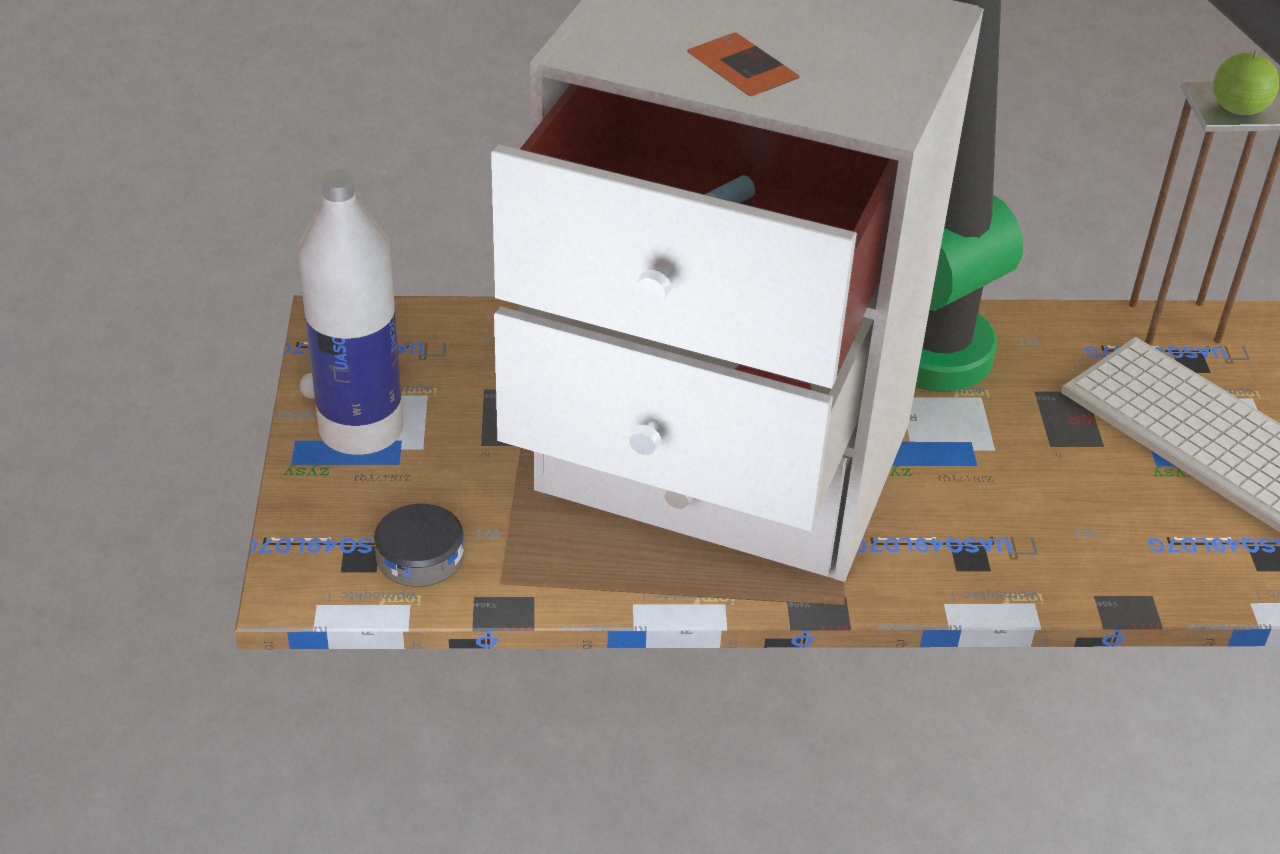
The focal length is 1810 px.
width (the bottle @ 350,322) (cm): 9
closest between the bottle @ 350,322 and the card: card
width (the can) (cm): 8
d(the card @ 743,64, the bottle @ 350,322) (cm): 48
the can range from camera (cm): 172
